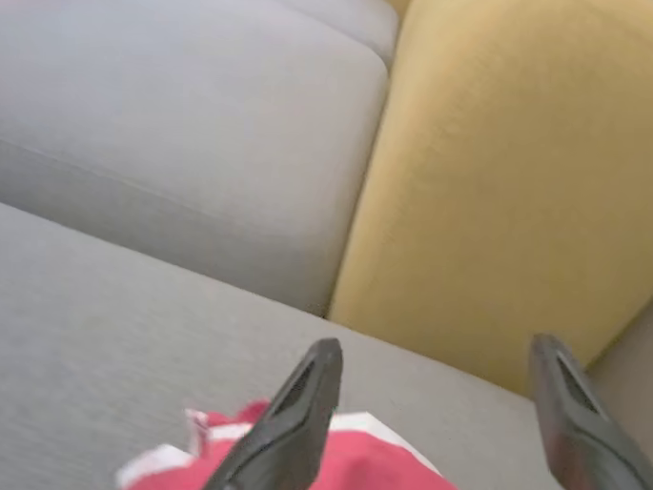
* **the spot at (97, 421) camera depth (cm):** 25.4
* **which farther the spot at (119, 53) or the spot at (419, 386):** spot at (119, 53)
* **the spot at (633, 406) depth (from camera) (cm):** 41.5
* **farther object (the spot at (212, 320) | the spot at (500, 283)):** spot at (500, 283)
* **viewer distance to the spot at (468, 207) (cm):** 41.1
* **Euclidean distance the spot at (419, 386) to the spot at (500, 283) (cm):** 14.5
* **distance between the spot at (97, 421) and the spot at (468, 207) (cm):** 31.3
